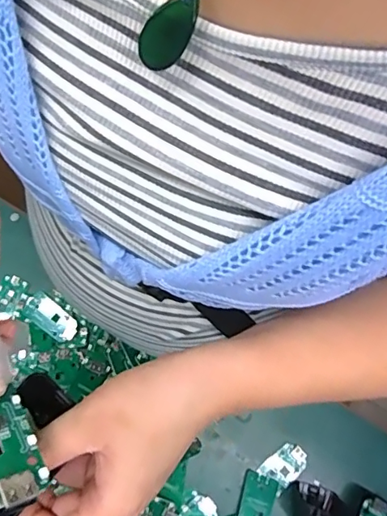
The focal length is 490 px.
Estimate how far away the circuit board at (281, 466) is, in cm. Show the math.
Endpoints: (266, 478), (300, 446)
Physical size ≈ 4.8 cm
Size in the image = √((300 − 266)² + (478 − 446)²) = 47 px
Depth = focal length × physical size / size in the image = 490 × 4.8 / 47 = 50.0 cm
